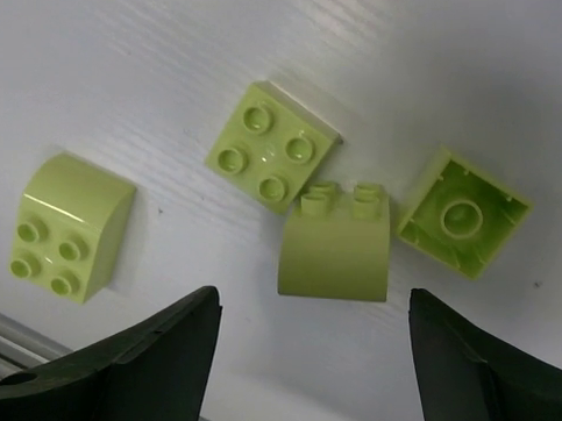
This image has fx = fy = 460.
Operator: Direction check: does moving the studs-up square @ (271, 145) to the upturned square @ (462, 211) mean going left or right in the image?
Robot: right
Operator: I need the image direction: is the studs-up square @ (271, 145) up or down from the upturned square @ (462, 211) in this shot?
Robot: up
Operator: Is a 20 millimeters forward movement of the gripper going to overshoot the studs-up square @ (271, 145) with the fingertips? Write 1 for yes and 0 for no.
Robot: 0
